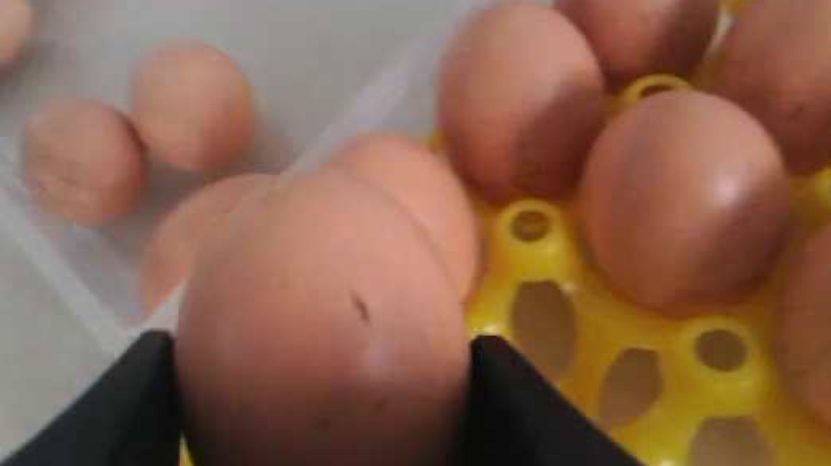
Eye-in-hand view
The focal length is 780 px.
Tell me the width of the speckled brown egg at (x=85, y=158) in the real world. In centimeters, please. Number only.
4.2
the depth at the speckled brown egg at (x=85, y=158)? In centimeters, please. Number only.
27.8
